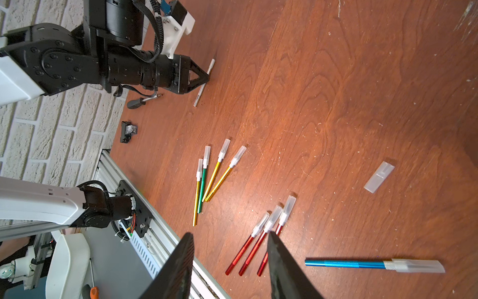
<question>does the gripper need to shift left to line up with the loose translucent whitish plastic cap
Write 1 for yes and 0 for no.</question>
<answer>0</answer>
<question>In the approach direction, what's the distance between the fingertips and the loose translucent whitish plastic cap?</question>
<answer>4.6 inches forward.</answer>
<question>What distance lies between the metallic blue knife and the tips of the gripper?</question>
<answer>Looks like 8.8 inches.</answer>
